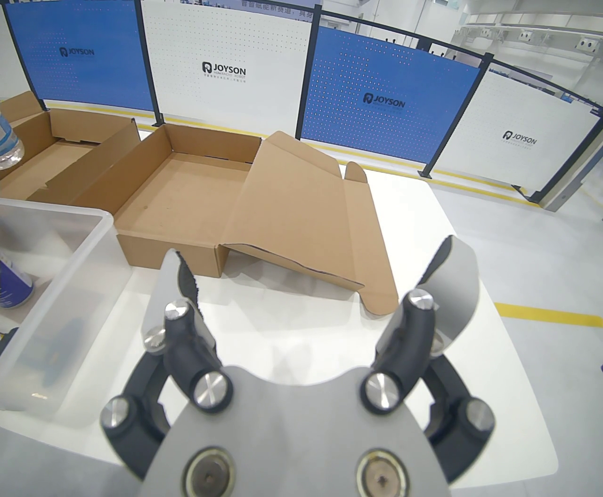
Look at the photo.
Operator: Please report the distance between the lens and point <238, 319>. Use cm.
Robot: Its depth is about 28.1 centimeters.
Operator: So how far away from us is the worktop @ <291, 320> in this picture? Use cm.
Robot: Its depth is about 29.1 centimeters.
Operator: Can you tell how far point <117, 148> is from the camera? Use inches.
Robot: Roughly 16.8 inches from the viewpoint.
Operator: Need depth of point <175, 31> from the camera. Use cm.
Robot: 179.9 centimeters.
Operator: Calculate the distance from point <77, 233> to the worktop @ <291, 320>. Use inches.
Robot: About 11.1 inches, straight-line.
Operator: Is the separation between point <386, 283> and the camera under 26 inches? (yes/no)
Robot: Yes
